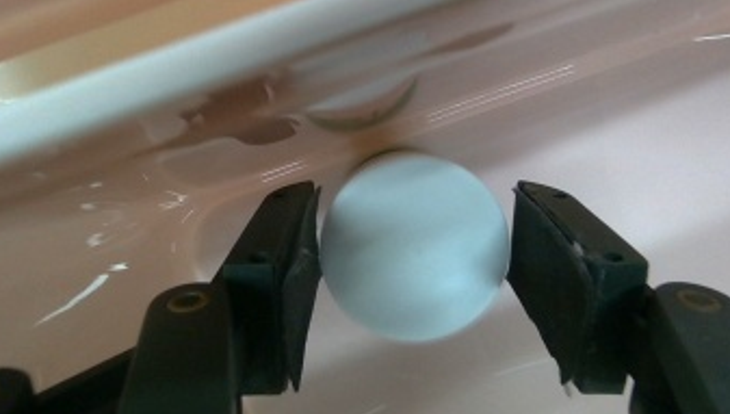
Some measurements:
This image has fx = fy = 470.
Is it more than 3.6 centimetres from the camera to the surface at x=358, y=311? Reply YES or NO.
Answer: YES.
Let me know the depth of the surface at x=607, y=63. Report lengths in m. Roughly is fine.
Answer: It's 0.15 metres away.
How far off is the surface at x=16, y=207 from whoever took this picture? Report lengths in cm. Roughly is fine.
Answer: 15 centimetres.
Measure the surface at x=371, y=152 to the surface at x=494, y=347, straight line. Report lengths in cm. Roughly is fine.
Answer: Around 8 centimetres, point to point.
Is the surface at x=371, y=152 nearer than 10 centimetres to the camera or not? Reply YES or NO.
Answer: NO.
